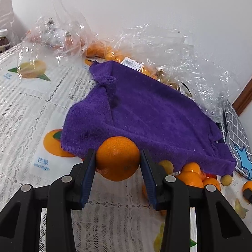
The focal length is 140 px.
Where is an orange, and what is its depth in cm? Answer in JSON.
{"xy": [117, 158], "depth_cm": 10.6}
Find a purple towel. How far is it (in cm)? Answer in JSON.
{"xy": [142, 114], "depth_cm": 25.7}
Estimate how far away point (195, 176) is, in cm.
15.1
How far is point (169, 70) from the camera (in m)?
0.40
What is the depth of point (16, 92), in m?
0.17
